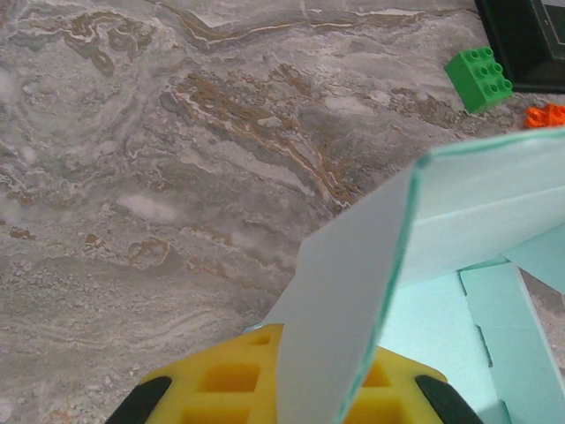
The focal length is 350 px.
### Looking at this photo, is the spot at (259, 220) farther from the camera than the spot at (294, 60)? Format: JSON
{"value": false}

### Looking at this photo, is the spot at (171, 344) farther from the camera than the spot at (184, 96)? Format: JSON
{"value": false}

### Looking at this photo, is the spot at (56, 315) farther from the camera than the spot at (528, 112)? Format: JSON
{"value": false}

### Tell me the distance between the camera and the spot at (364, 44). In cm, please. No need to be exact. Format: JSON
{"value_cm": 28}

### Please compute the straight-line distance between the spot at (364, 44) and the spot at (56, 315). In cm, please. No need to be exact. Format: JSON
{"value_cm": 28}

